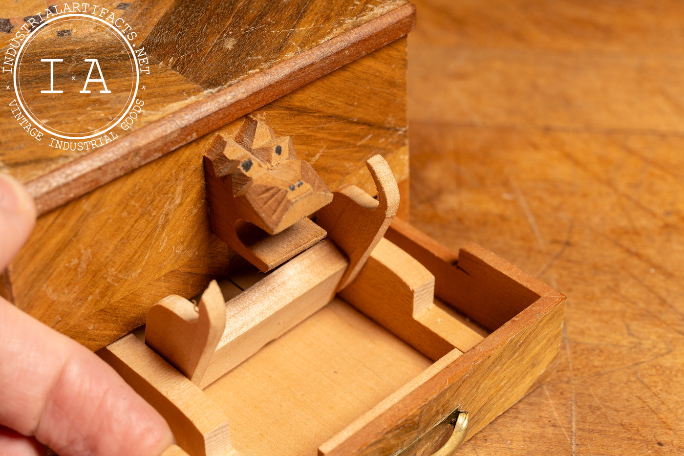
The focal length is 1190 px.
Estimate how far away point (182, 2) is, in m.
0.261
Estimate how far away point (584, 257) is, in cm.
30.6
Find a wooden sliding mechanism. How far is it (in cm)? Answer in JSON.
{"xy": [277, 292], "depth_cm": 25.4}
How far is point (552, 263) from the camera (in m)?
0.305
